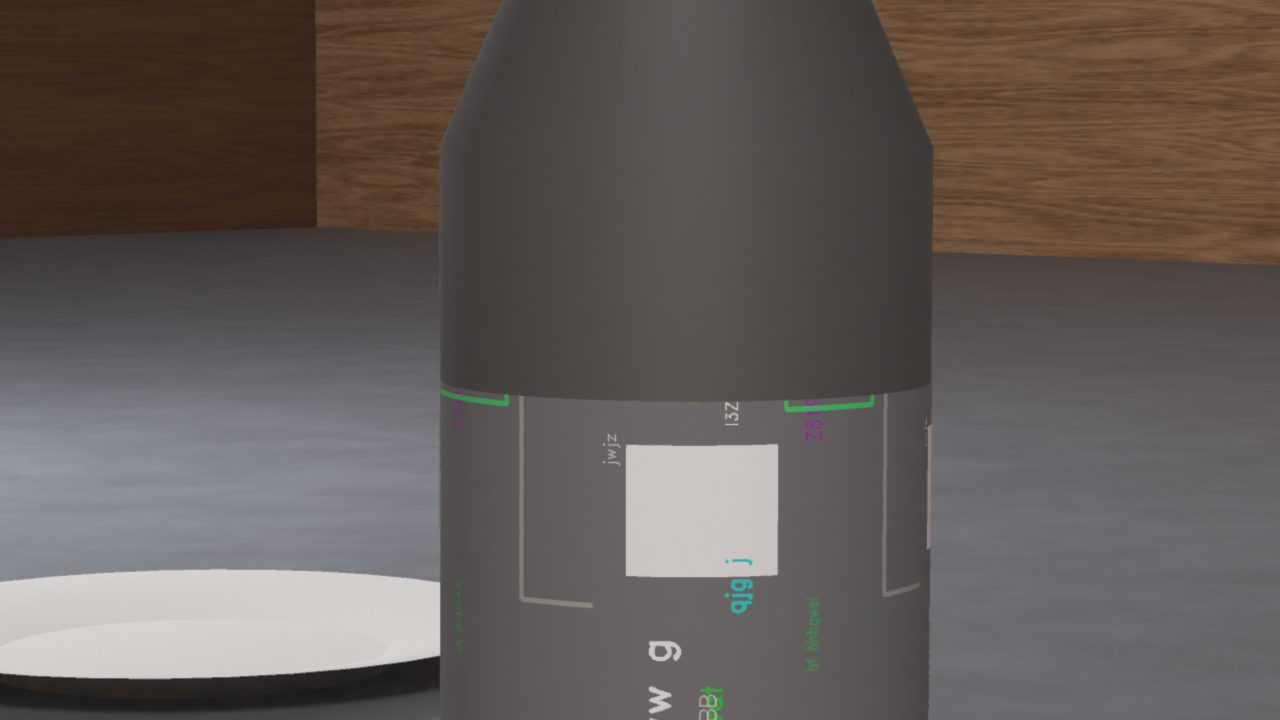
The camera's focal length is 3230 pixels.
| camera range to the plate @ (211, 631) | 1.16m. |
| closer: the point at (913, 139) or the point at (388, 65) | The point at (913, 139). |
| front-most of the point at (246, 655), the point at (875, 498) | The point at (875, 498). |
